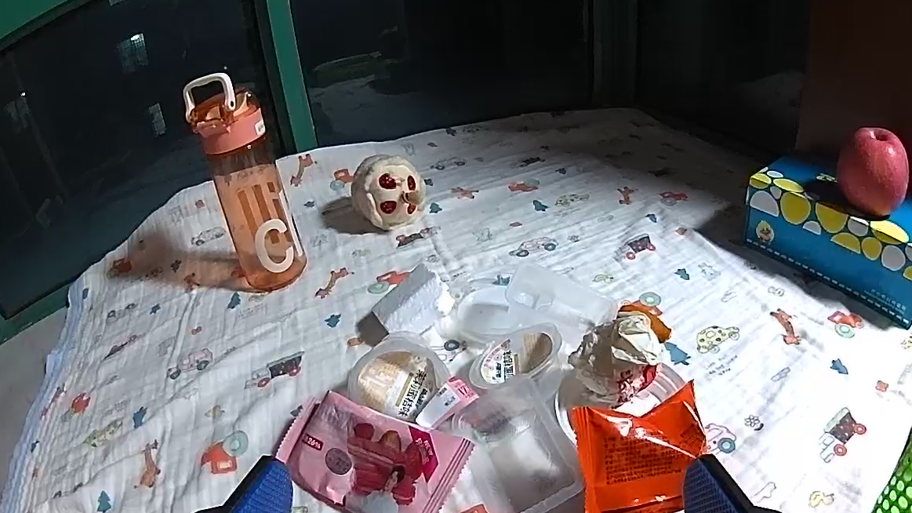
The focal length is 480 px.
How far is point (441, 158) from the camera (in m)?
0.724
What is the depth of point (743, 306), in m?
0.402
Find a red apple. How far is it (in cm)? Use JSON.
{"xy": [873, 171], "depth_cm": 31.9}
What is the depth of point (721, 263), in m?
0.457
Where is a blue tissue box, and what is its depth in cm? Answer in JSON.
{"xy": [886, 263], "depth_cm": 33.2}
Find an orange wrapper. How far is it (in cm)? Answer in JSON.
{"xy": [634, 457], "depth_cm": 25.1}
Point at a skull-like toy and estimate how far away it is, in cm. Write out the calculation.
Location: (386, 185)
Opposite edges: (387, 154), (387, 229)
Size in the image = 229 - 154 = 75 px
Real size: about 8.7 cm
Distance from the camera = focal length * real size / size in the image = 480 * 8.7 / 75 = 55.7 cm
